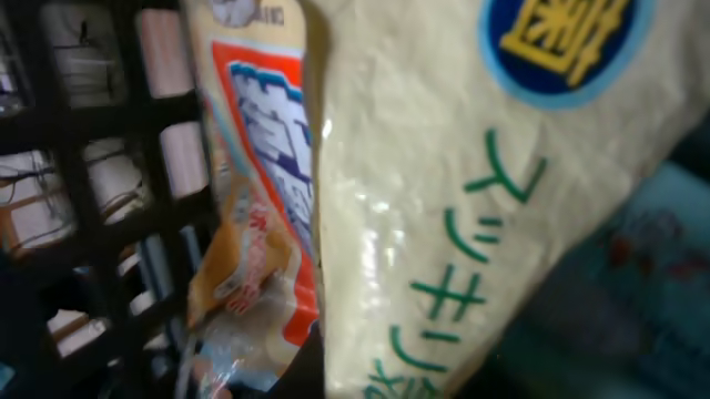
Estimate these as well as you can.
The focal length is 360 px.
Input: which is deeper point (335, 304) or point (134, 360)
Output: Point (134, 360).
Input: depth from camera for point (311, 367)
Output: 6.3 centimeters.
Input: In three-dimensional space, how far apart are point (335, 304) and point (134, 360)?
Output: 10.4 centimeters.
